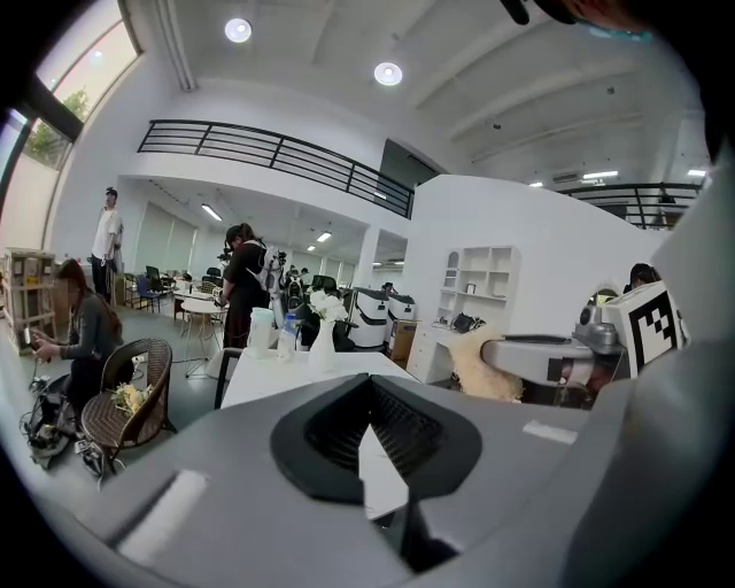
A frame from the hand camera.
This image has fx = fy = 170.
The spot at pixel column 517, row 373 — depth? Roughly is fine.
0.1 m
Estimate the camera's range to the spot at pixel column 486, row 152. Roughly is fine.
3.1 m
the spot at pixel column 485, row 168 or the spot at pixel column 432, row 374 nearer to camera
The spot at pixel column 432, row 374
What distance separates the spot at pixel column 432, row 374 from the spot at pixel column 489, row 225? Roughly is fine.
2.2 m
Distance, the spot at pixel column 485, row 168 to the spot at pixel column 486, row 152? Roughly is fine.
0.5 m
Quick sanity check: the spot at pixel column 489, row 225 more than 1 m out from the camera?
Yes
